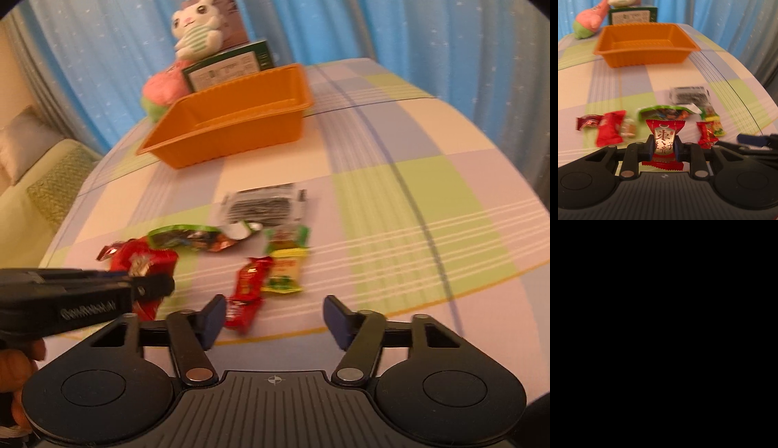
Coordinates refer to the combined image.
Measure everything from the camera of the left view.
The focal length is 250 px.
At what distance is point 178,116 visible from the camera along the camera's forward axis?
0.444m

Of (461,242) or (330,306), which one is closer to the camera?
(330,306)

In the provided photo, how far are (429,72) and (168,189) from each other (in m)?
0.840

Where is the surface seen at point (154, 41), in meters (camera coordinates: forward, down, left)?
(0.683, -0.742, 0.453)

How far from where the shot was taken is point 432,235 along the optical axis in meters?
0.194

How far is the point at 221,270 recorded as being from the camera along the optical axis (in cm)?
23.5

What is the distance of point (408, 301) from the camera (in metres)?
0.167

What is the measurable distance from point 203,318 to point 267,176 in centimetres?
24.1

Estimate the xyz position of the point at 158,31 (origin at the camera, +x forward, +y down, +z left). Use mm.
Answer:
(653, -773, 432)

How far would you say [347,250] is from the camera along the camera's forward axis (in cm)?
21.1

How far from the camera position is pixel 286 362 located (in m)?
0.166

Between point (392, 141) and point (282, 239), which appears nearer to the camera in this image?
point (282, 239)

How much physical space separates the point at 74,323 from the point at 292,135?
329mm

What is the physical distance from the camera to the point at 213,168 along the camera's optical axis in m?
0.361

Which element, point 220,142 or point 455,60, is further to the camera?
point 455,60

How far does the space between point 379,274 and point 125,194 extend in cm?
42.6

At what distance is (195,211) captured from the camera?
30.6 centimetres

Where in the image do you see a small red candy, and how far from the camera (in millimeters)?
(245, 296), 191 millimeters
